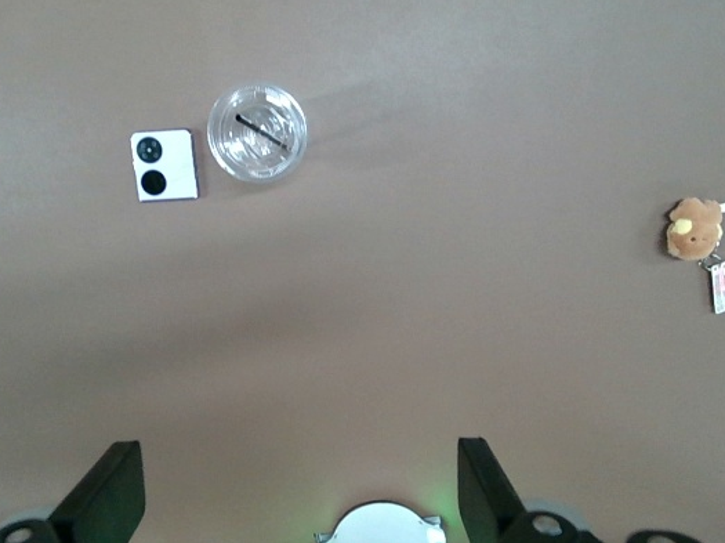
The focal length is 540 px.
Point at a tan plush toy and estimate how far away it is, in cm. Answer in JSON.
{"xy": [696, 231], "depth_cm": 65.8}
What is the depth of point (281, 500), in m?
0.774
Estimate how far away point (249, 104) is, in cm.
52.0
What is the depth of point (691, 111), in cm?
65.5
